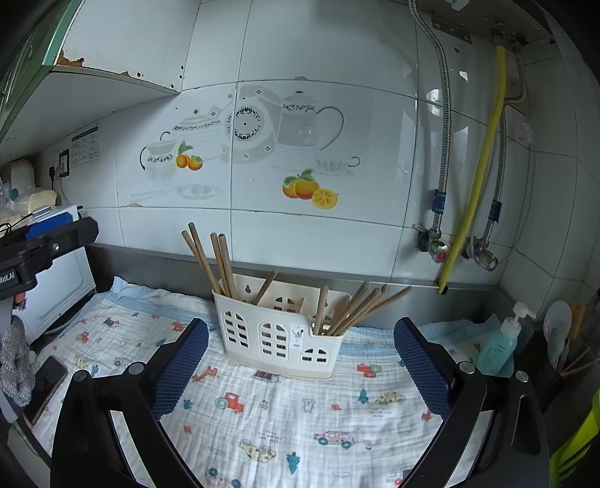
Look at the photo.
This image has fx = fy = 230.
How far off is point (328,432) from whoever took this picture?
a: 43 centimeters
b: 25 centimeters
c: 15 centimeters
b
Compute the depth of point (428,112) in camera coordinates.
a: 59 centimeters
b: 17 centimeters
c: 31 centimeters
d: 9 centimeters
c
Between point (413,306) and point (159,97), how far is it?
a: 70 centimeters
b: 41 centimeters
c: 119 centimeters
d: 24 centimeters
a
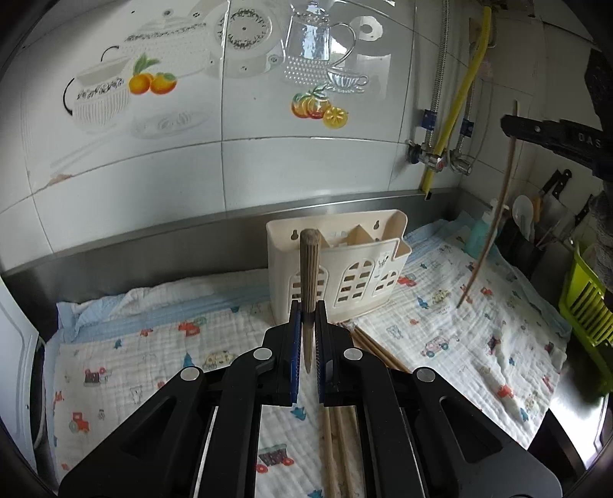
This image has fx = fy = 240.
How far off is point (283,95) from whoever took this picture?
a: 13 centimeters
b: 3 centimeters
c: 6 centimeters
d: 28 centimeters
d
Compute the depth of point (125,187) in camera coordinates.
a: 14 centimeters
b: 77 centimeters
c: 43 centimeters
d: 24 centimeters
d
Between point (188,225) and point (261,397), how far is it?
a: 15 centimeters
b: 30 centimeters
b
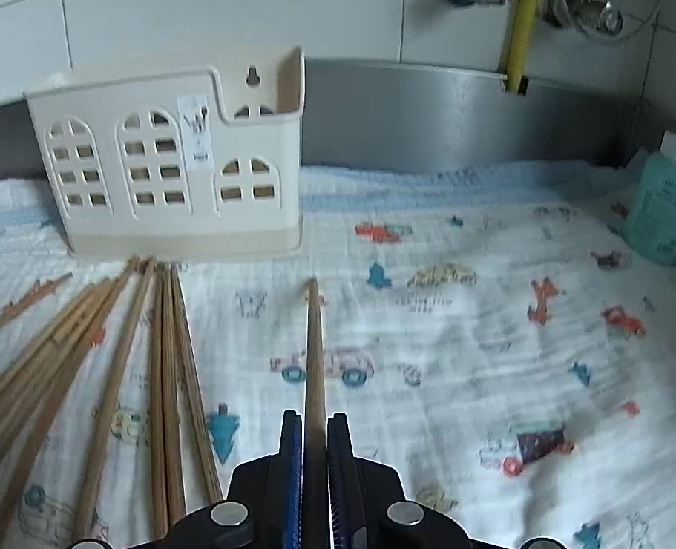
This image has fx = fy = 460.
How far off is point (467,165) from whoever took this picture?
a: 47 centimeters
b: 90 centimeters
a
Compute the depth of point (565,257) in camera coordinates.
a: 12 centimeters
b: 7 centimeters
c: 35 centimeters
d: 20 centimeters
c
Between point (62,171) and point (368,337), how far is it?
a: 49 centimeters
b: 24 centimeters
b
